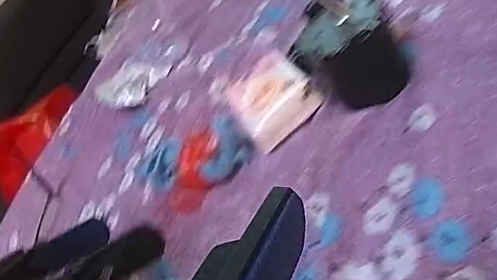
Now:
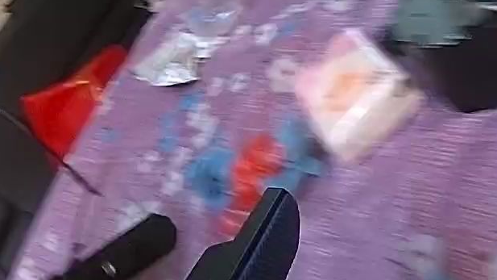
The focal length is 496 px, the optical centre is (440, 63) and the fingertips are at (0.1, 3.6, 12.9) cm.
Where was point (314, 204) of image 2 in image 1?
[239, 181]
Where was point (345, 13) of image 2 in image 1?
[269, 42]
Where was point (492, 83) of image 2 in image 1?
[372, 85]
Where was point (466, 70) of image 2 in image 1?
[352, 75]
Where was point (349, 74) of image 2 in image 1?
[268, 85]
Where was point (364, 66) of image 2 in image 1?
[279, 78]
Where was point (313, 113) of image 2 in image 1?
[241, 116]
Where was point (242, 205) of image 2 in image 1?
[182, 189]
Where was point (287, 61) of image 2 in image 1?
[223, 81]
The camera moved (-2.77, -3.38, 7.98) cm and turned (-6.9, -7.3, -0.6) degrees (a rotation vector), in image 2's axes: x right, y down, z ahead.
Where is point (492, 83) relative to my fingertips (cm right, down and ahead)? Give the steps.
In image 1: (372, 85)
Lens distortion: small
With the camera's turn undone = (372, 85) rotated by (6.9, 7.3, 0.6) degrees = (436, 25)
Disparity in y = 25 - 83 = -58 px
Pixels from centre = 25 - 63 = -38 px
Depth = (focal length · move down - pixels from centre · move ahead) / disparity = (496 · (-3.38) - (-38) · 7.98) / (-58) = (-1676.48 - (-303.24)) / (-58) = -1373.24 / (-58) = 23.7 cm
Right of the camera = (x - centre x) · depth / focal length = (492 - 440) · 23.7 / 496 = 2.5 cm
Down from the camera = (y - centre y) · depth / focal length = (83 - 63) · 23.7 / 496 = 1.0 cm
From the fingertips = (right, down, depth) - fingertips = (2.5, 1.0, 23.7) - (0.1, 3.6, 12.9) = (2.4, -2.6, 10.8) cm
If I closed now, would that point be between the fingertips? no
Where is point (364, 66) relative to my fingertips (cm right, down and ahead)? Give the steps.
In image 1: (279, 78)
Lens distortion: small
With the camera's turn undone = (279, 78) rotated by (6.9, 7.3, 0.6) degrees = (346, 17)
Disparity in y = 17 - 66 = -49 px
Pixels from centre = 17 - 63 = -46 px
Depth = (focal length · move down - pixels from centre · move ahead) / disparity = (496 · (-3.38) - (-46) · 7.98) / (-49) = (-1676.48 - (-367.08)) / (-49) = -1309.4 / (-49) = 26.7 cm
Right of the camera = (x - centre x) · depth / focal length = (364 - 440) · 26.7 / 496 = -4.1 cm
Down from the camera = (y - centre y) · depth / focal length = (66 - 63) · 26.7 / 496 = 0.2 cm
From the fingertips = (right, down, depth) - fingertips = (-4.1, 0.2, 26.7) - (0.1, 3.6, 12.9) = (-4.2, -3.4, 13.8) cm
If I closed now, would that point be between the fingertips? no
